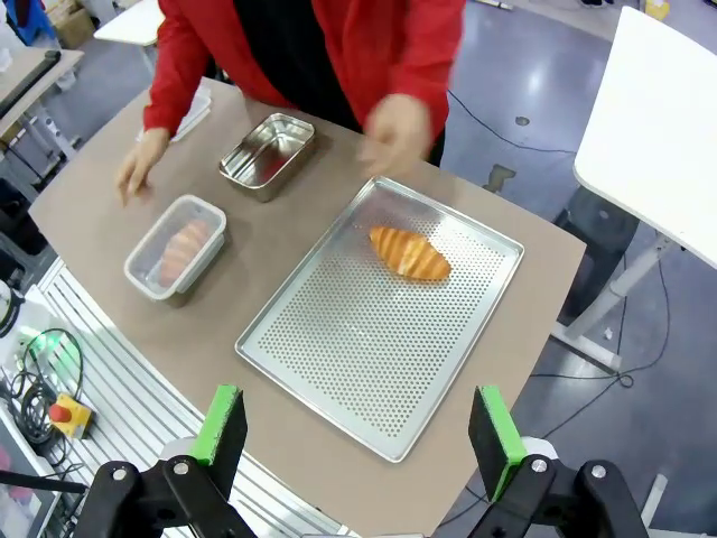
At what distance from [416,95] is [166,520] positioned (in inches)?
22.78

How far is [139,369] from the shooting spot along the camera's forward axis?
76.2 cm

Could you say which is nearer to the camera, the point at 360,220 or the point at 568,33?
the point at 360,220

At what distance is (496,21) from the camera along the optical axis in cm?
251.2

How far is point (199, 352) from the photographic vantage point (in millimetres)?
621

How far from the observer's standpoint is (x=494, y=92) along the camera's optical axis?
212.7cm

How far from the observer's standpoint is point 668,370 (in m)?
1.333

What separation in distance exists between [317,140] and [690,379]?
1.755 meters

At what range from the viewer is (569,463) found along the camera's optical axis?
1.244m

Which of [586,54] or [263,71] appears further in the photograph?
[586,54]

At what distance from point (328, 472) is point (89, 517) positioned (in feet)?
1.682

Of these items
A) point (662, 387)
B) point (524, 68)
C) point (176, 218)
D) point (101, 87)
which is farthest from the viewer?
point (101, 87)

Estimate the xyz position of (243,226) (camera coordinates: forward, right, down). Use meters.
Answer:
(0.725, -0.214, -0.093)

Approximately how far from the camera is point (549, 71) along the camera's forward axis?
2.229 meters

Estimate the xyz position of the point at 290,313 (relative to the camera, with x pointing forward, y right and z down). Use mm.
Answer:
(639, -110, 57)

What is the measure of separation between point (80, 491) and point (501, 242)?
0.929 m

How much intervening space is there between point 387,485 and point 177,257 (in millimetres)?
507

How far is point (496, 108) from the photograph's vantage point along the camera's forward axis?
6.787 ft

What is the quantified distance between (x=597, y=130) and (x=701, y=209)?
311 mm

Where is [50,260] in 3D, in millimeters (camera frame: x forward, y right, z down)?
(1723, -1650, -90)

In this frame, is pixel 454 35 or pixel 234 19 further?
pixel 234 19

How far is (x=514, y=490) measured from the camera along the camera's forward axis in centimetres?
8.1

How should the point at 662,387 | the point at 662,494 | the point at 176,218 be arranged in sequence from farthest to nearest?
the point at 662,387
the point at 662,494
the point at 176,218
